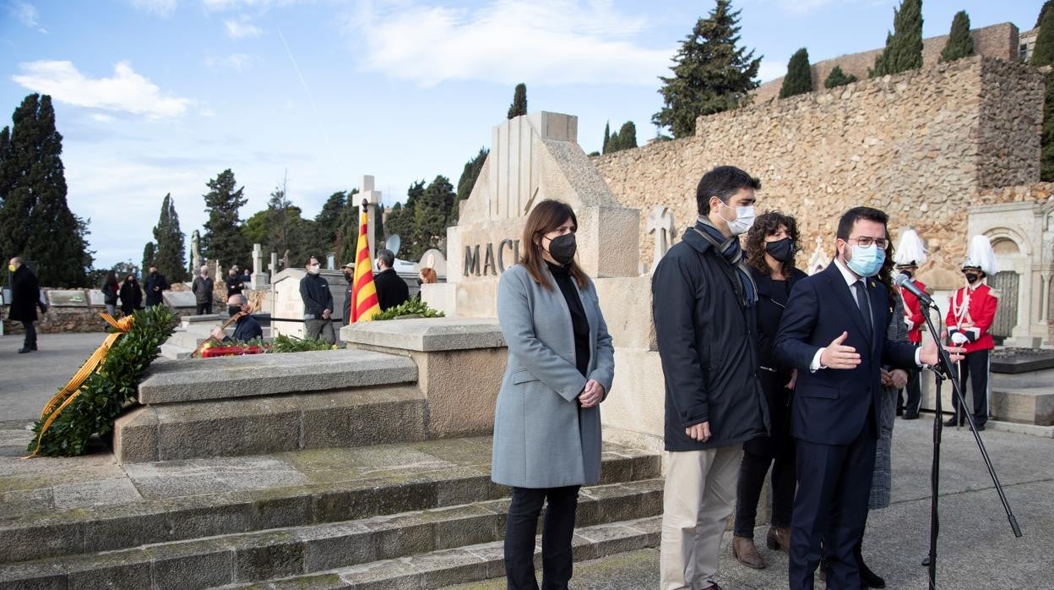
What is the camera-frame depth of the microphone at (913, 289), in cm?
348.8
